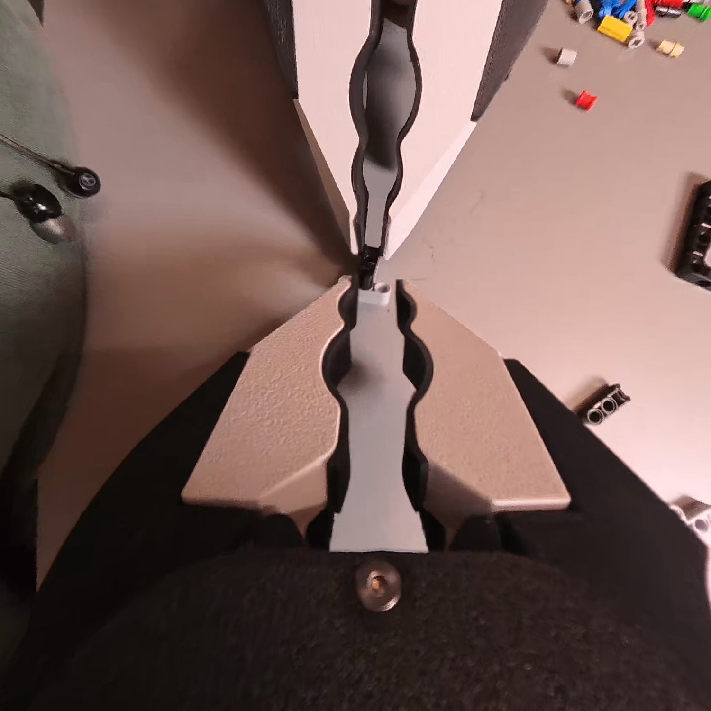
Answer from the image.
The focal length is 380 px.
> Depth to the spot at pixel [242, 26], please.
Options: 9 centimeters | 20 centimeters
20 centimeters
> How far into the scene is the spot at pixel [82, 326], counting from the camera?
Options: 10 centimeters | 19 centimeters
19 centimeters
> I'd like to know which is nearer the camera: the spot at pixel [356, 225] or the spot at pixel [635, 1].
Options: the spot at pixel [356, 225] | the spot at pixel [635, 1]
the spot at pixel [356, 225]
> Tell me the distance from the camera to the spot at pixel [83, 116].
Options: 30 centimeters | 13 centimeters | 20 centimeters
20 centimeters
